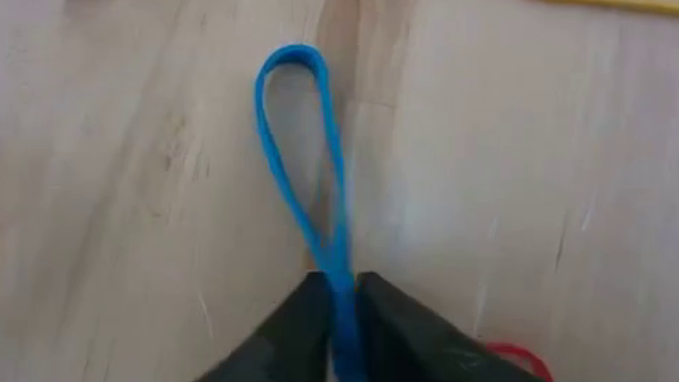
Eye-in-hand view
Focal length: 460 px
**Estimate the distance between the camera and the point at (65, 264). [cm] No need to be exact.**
11 cm.

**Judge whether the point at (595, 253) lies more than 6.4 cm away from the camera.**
Yes.

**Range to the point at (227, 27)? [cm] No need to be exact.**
12 cm.

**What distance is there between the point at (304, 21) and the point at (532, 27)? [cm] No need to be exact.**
6 cm.

